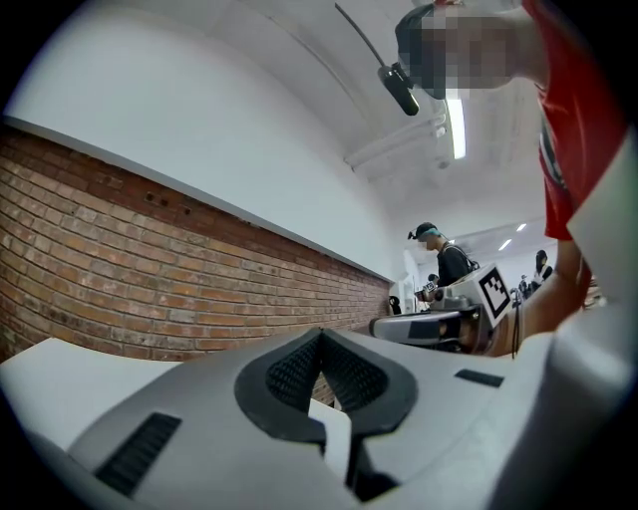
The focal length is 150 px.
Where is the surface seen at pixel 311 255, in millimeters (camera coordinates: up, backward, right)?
(-2, -1243, -74)

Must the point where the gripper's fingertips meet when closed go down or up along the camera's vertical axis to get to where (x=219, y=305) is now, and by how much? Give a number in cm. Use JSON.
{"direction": "down", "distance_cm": 19.5}

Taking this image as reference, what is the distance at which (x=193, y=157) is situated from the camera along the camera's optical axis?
0.510m

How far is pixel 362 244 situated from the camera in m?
1.743

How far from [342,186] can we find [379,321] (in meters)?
1.748

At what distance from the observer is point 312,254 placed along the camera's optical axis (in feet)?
4.126

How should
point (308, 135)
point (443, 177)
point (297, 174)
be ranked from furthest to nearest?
point (443, 177)
point (308, 135)
point (297, 174)

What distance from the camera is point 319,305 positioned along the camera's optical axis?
1.207m

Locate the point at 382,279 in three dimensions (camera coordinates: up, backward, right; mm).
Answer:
(-423, -2507, 1078)

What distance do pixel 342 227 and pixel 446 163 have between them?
7.339ft

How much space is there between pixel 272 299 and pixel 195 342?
0.479m

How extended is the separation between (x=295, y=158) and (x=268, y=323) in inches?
47.94

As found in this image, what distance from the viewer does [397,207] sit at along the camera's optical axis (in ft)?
10.838

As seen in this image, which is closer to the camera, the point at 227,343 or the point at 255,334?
the point at 227,343

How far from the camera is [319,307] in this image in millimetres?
1203

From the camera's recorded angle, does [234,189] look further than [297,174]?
No

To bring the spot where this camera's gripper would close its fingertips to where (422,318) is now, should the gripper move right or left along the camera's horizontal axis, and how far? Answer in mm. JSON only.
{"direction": "right", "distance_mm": 102}

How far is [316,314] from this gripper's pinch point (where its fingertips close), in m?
1.131

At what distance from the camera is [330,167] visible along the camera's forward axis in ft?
4.989

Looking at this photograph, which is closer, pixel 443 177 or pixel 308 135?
pixel 308 135

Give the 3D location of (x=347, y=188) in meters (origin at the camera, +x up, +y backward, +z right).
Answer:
(0.824, -1.758, 0.332)

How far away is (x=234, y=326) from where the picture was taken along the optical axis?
0.678 metres

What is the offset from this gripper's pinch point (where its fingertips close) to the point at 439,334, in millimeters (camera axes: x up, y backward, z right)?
(-33, -18, 121)

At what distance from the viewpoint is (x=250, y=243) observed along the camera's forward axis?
84.9cm

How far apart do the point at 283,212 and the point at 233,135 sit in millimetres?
570

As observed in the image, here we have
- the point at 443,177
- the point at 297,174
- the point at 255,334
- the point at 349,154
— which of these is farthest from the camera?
the point at 443,177

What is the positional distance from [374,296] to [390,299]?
1.795 feet
